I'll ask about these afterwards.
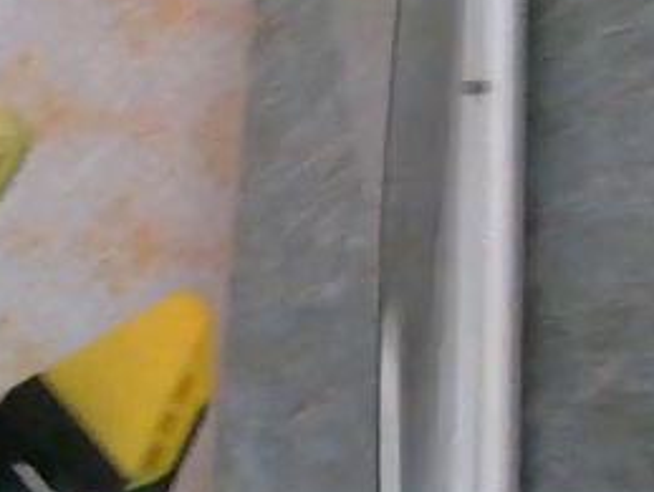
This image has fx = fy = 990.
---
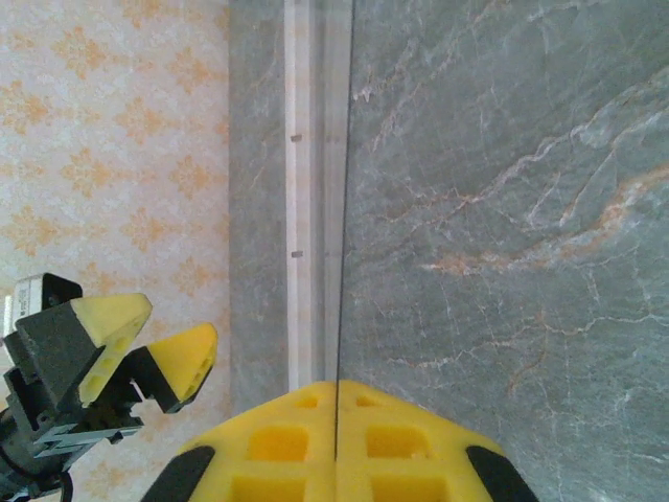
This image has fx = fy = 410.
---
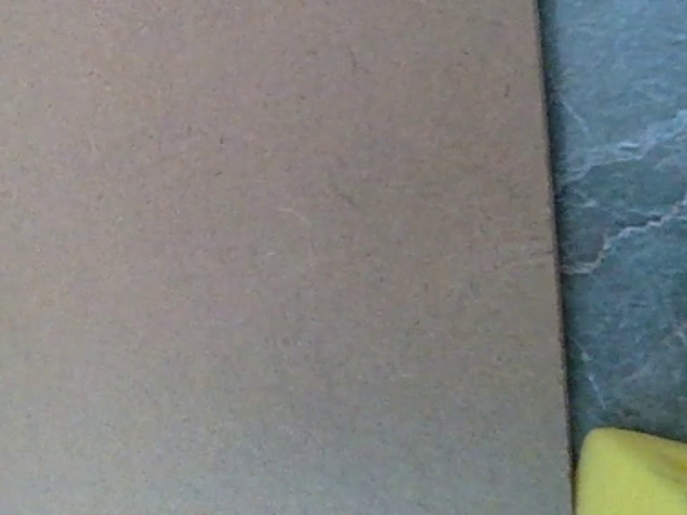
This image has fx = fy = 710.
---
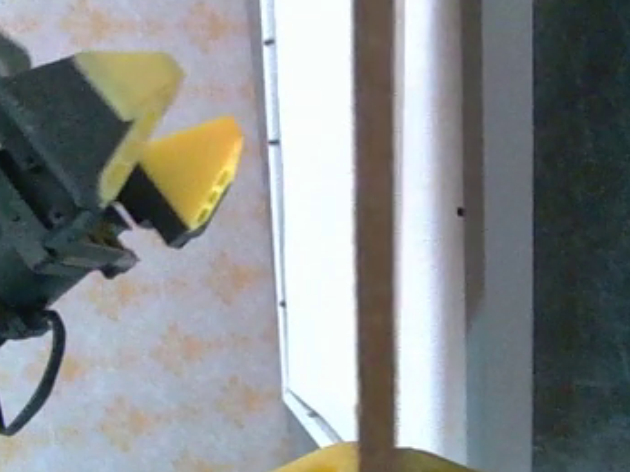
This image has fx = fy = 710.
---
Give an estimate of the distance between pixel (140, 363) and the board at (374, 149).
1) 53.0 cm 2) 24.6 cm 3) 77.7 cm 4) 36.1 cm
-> 3)
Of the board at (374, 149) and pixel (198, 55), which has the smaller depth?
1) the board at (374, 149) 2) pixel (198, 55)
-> 1)
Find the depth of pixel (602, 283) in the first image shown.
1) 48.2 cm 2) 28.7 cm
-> 2)
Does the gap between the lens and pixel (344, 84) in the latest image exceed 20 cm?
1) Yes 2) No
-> 1)
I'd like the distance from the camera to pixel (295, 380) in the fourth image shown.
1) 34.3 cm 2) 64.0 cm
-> 2)
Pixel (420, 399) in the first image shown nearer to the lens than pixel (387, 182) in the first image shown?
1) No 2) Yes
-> 2)
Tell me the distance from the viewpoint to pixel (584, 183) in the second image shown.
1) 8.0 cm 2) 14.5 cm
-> 2)
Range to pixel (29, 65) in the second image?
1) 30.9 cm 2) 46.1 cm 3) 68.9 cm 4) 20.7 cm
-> 2)
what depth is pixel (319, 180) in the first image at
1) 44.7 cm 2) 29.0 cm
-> 1)
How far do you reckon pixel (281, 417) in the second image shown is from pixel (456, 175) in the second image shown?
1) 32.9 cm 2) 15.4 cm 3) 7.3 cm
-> 2)
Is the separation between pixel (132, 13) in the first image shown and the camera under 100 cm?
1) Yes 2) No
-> 1)
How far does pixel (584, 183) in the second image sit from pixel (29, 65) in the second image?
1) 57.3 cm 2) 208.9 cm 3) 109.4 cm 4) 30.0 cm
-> 1)
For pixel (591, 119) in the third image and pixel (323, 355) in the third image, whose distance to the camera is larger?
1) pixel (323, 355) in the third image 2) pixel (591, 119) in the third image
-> 1)
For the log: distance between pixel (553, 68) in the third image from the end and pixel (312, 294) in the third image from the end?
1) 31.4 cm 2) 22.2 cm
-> 2)
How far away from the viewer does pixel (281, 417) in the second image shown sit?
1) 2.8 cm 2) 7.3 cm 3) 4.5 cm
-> 2)
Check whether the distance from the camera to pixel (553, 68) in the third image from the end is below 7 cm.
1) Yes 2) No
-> 2)
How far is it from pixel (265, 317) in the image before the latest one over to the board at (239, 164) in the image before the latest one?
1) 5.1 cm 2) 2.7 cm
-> 2)
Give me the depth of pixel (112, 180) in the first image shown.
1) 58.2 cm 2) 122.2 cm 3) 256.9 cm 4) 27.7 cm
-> 1)
